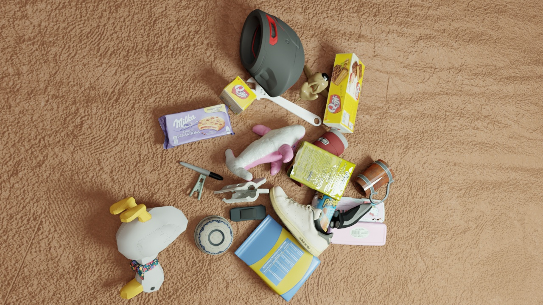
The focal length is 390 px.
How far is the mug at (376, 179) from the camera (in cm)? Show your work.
Endpoints: (361, 194), (391, 169)
True span ≈ 12.5 cm
Apparent span = √((391 - 361)² + (194 - 169)²) = 39 px
Distance from the camera = focal length × true span / apparent span = 390 × 12.5 / 39 = 125.0 cm
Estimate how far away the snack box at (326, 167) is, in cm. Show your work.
Endpoints: (294, 157), (348, 182)
True span ≈ 17.6 cm
Apparent span = √((348 - 294)² + (182 - 157)²) = 60 px
Distance from the camera = focal length × true span / apparent span = 390 × 17.6 / 60 = 114.4 cm
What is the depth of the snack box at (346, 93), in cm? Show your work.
Endpoints: (352, 53), (338, 129)
True span ≈ 24.6 cm
Apparent span = √((352 - 338)² + (129 - 53)²) = 77 px
Distance from the camera = focal length × true span / apparent span = 390 × 24.6 / 77 = 124.6 cm
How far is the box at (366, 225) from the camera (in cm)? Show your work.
Endpoints: (328, 229), (386, 229)
True span ≈ 18.6 cm
Apparent span = 386 - 328 = 58 px
Distance from the camera = focal length × true span / apparent span = 390 × 18.6 / 58 = 125.1 cm
